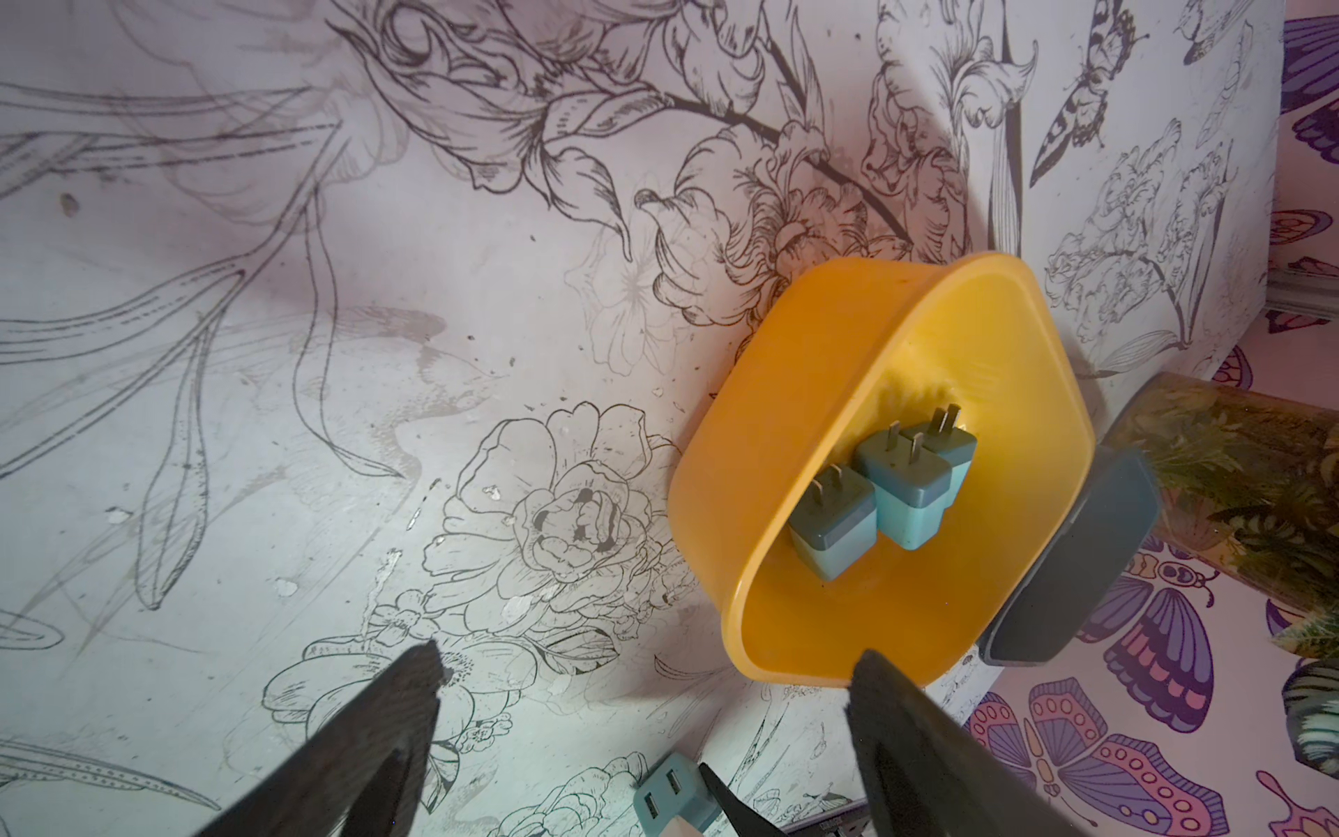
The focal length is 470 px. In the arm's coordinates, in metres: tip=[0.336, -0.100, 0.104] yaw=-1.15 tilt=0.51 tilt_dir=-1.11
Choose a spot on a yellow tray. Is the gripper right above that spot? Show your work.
Yellow tray: pixel (725, 506)
Where the gripper would land: (521, 458)
Gap right in the image ≈ 0.056 m
Gap up in the image ≈ -0.011 m
Image right, in the arm's axes = (cos(yaw), sin(yaw)) = (cos(-1.15), sin(-1.15)) = (0.408, -0.913)
Image up, in the arm's axes = (-sin(yaw), cos(yaw)) = (0.913, 0.408)
Move = gap right × image right + gap up × image up = 0.056 × (0.408, -0.913) + (-0.011) × (0.913, 0.408) = (0.013, -0.056) m
Target = tip + move = (0.336, -0.100) + (0.013, -0.056) = (0.349, -0.156) m
Length of the move = √(0.013² + (-0.056)²) = 0.057 m
Lined up (within 0.02 m)? 0.057 ≥ 0.02, so no
